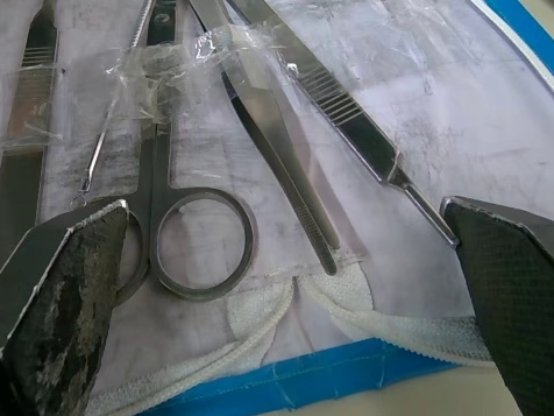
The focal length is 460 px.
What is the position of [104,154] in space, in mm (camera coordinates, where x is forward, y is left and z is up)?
(108, 42, 13)

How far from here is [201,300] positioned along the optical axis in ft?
0.302

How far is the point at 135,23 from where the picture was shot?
5.19 inches

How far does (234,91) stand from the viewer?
11.7 cm

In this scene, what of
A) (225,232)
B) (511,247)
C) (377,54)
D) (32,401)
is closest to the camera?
(32,401)

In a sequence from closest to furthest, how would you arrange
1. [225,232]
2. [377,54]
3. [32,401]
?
1. [32,401]
2. [225,232]
3. [377,54]

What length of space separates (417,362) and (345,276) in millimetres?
20

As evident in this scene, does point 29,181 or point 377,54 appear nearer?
point 29,181

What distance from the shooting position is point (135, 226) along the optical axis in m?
0.100

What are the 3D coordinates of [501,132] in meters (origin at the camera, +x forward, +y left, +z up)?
(0.113, -0.054, 0.018)

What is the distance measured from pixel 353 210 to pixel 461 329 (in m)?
0.032

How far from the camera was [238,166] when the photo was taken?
109mm

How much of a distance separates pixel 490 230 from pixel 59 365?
7.4 cm

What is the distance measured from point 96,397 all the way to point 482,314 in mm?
72

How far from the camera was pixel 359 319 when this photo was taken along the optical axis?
90 mm

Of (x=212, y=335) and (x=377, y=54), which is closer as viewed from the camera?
(x=212, y=335)

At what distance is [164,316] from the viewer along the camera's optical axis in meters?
0.091

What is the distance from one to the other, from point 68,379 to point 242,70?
85 mm

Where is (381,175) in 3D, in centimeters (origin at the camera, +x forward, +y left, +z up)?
(10.6, -2.4, 0.7)

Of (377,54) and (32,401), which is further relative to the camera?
(377,54)

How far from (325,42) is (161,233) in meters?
0.072

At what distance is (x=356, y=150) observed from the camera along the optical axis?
0.359 feet

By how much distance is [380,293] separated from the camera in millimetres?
95
